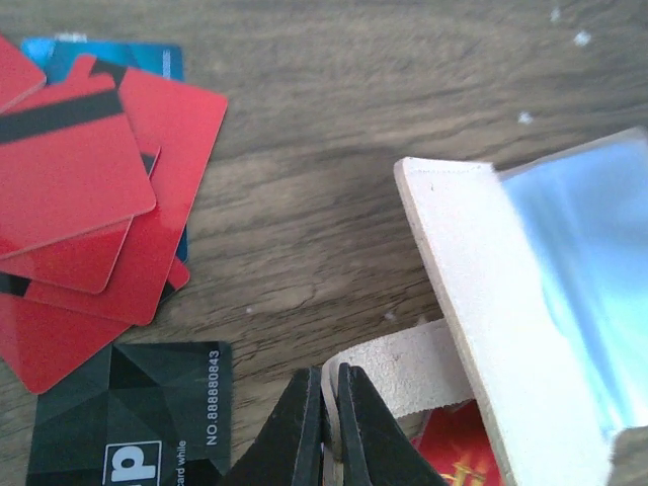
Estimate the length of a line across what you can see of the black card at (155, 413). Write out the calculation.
Actual span ≈ 5.4 cm
Endpoints: (35, 413), (231, 413)
Span in the image = 231 − 35 = 196 px
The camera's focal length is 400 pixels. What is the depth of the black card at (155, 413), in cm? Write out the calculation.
Depth = focal length × actual span / span in the image = 400 × 5.4 / 196 = 11.0 cm
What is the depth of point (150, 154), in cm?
13.4
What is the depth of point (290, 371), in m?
0.127
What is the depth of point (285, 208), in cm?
14.1
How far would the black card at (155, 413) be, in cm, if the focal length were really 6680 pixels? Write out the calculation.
Depth = focal length × actual span / span in the image = 6680 × 5.4 / 196 = 184.0 cm
